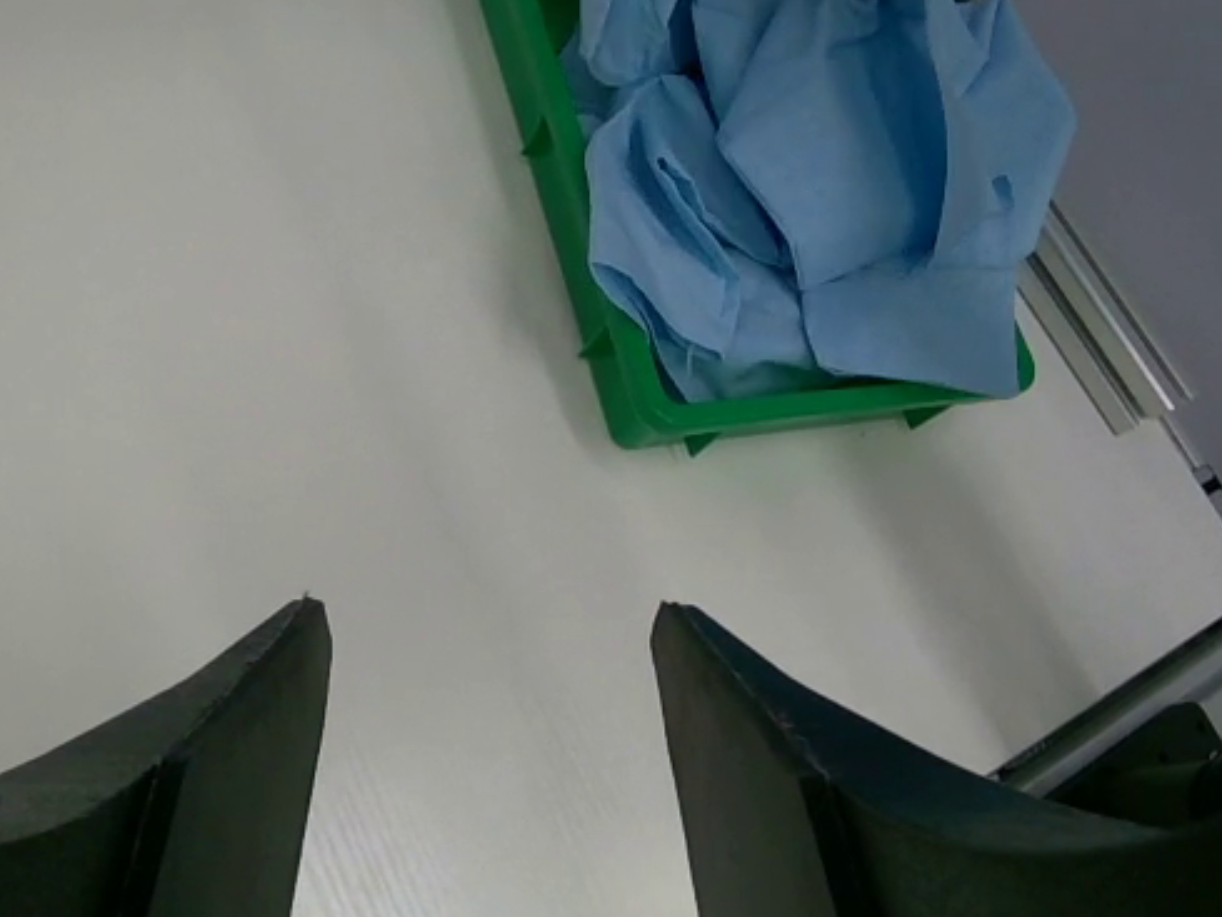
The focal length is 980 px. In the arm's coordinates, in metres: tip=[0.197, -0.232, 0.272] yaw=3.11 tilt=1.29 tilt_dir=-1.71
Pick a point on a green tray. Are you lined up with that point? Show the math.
Green tray: at (640, 413)
Where the gripper would land, going straight down: (278, 808)
Error right in the image ≈ 0.138 m
Error up in the image ≈ 0.170 m
Image right, in the arm's axes = (cos(yaw), sin(yaw)) = (cos(3.11), sin(3.11)) = (-1.000, 0.032)
Image up, in the arm's axes = (-sin(yaw), cos(yaw)) = (-0.032, -1.000)
Move = error right × image right + error up × image up = 0.138 × (-1.000, 0.032) + 0.170 × (-0.032, -1.000) = (-0.143, -0.166) m
Goal = tip + move = (0.197, -0.232) + (-0.143, -0.166) = (0.054, -0.398) m
Length of the move = √((-0.143)² + (-0.166)²) = 0.219 m
Lined up (within 0.02 m)? 0.219 ≥ 0.02, so no
